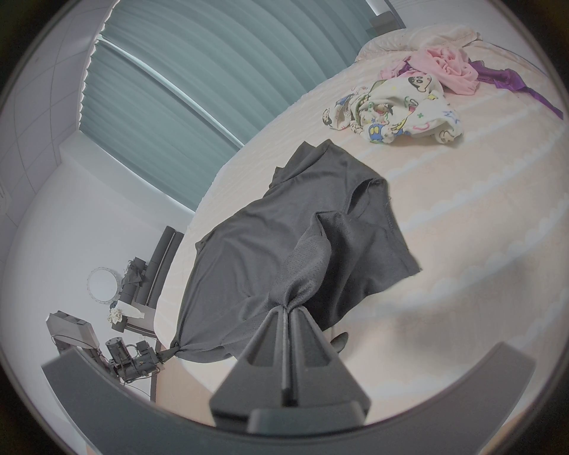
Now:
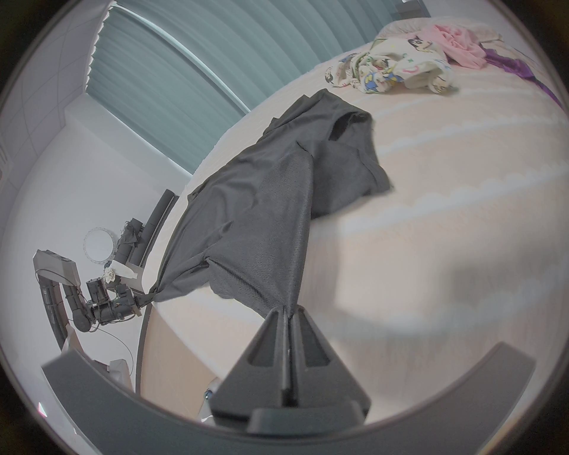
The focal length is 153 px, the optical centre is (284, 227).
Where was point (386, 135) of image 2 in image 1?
[403, 206]
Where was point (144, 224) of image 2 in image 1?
[147, 262]
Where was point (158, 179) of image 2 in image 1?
[157, 216]
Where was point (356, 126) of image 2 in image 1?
[371, 191]
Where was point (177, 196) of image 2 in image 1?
[179, 234]
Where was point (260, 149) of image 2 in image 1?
[269, 204]
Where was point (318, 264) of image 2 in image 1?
[356, 343]
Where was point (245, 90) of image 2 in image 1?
[236, 124]
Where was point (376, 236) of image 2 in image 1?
[403, 319]
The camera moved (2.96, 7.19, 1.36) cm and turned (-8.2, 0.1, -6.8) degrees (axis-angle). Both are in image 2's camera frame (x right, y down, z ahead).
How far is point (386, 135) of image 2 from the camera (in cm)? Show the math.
Match in image 1: (403, 206)
Lens distortion: too large to triangulate
Estimated depth: about 13.3 cm
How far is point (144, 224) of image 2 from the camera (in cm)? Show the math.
Match in image 1: (147, 262)
Lens distortion: too large to triangulate
Estimated depth: about 173.1 cm
